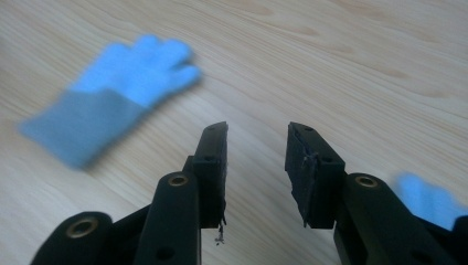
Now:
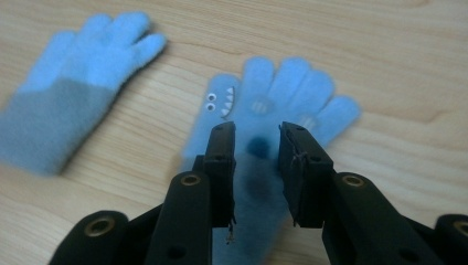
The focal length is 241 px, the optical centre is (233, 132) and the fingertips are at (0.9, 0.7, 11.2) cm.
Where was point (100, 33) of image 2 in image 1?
[147, 53]
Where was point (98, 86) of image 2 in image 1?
[134, 102]
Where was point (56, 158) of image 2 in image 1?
[86, 157]
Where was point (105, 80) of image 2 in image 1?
[141, 97]
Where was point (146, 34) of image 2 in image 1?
[185, 64]
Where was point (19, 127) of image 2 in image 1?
[63, 122]
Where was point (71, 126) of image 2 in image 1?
[102, 131]
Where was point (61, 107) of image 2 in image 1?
[99, 113]
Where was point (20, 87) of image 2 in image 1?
[71, 85]
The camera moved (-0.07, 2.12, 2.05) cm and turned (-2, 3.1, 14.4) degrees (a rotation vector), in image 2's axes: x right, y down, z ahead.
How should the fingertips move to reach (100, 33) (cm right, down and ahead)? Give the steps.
Same point in image 1: (147, 53)
Lens distortion: small
Without the rotation = (147, 53) rotated by (2, -3.1, -14.4) degrees = (112, 68)
Disparity in y = 68 - 33 = 35 px
Pixels from centre = 68 - 132 = -64 px
Depth = (focal length * move down - pixels from centre * move ahead) / disparity = (241 * 2.12 - (-64) * 2.05) / 35 = (510.92 - (-131.2)) / 35 = 642.12 / 35 = 18.3 cm
Right of the camera = (x - centre x) * depth / focal length = (100 - 233) * 18.3 / 241 = -10.1 cm
Down from the camera = (y - centre y) * depth / focal length = (33 - 132) * 18.3 / 241 = -7.5 cm
From the fingertips = (right, down, depth) - fingertips = (-10.1, -7.5, 18.3) - (0.9, 0.7, 11.2) = (-11.0, -8.2, 7.1) cm
Between the fingers? no
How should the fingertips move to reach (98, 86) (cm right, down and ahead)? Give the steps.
Same point in image 1: (134, 102)
Lens distortion: small
Without the rotation = (134, 102) rotated by (2, -3.1, -14.4) degrees = (113, 121)
Disparity in y = 121 - 86 = 35 px
Pixels from centre = 121 - 132 = -11 px
Depth = (focal length * move down - pixels from centre * move ahead) / disparity = (241 * 2.12 - (-11) * 2.05) / 35 = (510.92 - (-22.55)) / 35 = 533.47 / 35 = 15.2 cm
Right of the camera = (x - centre x) * depth / focal length = (98 - 233) * 15.2 / 241 = -8.5 cm
Down from the camera = (y - centre y) * depth / focal length = (86 - 132) * 15.2 / 241 = -2.9 cm
From the fingertips = (right, down, depth) - fingertips = (-8.5, -2.9, 15.2) - (0.9, 0.7, 11.2) = (-9.4, -3.6, 4.0) cm
Between the fingers? no
